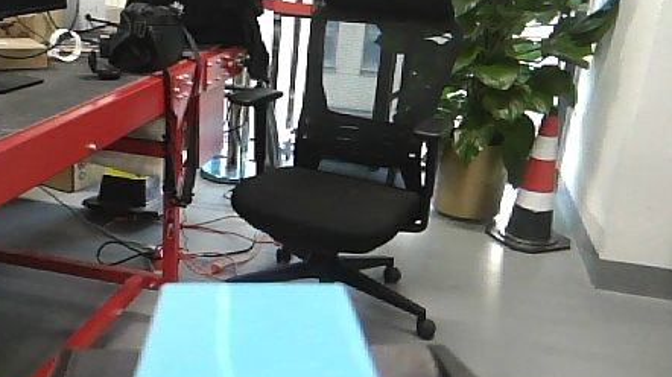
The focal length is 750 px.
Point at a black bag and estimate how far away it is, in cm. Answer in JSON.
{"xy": [149, 40], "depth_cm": 188.0}
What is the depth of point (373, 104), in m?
2.315
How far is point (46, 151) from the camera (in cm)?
141.6
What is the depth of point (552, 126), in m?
2.731
